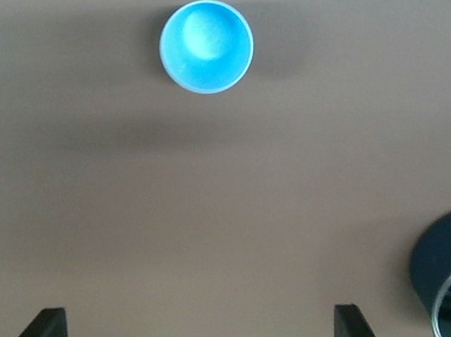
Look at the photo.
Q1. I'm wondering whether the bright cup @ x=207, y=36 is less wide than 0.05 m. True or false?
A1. False

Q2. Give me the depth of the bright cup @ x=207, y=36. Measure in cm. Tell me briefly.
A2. From the viewpoint of this photo, the bright cup @ x=207, y=36 is 43.5 cm away.

